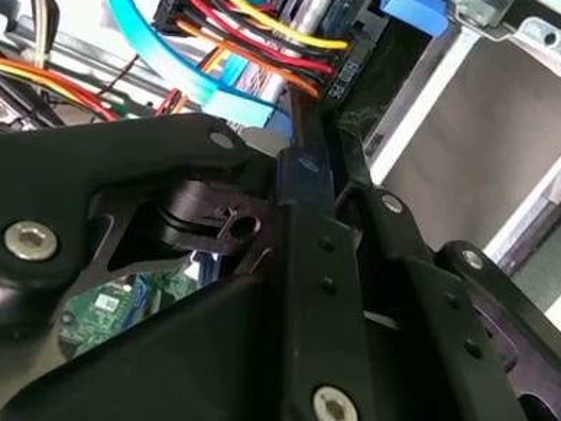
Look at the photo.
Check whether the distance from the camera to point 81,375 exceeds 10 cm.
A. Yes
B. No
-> B
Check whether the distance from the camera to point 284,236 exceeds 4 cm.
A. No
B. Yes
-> B
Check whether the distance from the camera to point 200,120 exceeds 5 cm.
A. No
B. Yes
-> B
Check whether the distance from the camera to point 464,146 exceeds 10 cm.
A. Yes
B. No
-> A
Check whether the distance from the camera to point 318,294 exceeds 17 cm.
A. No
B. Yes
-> A
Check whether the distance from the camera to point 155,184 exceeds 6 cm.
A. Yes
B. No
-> A
